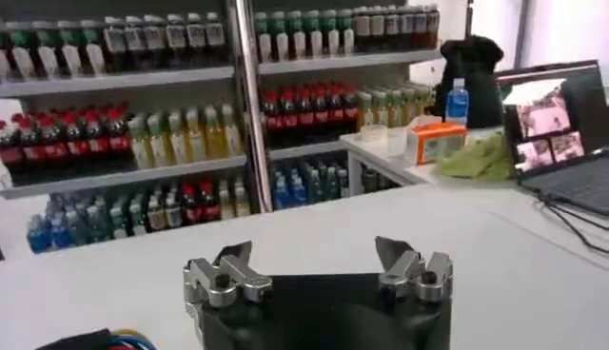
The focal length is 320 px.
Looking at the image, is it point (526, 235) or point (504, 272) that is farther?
point (526, 235)

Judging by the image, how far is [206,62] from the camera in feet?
4.124

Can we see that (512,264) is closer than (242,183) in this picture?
Yes

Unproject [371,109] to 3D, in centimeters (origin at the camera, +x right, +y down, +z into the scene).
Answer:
(29.0, -32.5, 144.3)

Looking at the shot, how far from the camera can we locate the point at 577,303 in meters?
0.351

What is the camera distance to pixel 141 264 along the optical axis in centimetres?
48.8

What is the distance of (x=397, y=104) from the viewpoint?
146.9cm

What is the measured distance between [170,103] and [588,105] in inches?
60.84

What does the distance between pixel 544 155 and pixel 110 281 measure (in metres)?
0.866

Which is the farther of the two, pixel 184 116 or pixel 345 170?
pixel 345 170

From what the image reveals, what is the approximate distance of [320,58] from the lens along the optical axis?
1335 millimetres

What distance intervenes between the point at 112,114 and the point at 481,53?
59.06 inches

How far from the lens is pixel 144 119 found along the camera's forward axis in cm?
126.8

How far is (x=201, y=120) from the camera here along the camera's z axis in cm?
130.4

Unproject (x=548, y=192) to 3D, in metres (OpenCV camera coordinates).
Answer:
(0.464, 0.023, 0.601)

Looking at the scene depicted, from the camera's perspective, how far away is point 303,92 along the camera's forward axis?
54.81 inches

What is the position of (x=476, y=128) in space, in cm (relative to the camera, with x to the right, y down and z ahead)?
(65.0, -20.1, 121.2)

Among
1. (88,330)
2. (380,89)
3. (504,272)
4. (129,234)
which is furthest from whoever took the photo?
(380,89)

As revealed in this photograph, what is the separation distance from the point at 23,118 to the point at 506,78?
1.568 m

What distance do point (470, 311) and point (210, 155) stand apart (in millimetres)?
1158

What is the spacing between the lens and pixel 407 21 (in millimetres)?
1395

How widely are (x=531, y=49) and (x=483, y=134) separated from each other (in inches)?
71.90

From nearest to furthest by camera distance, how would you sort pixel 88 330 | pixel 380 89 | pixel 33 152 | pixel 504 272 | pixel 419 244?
pixel 88 330 < pixel 504 272 < pixel 419 244 < pixel 33 152 < pixel 380 89
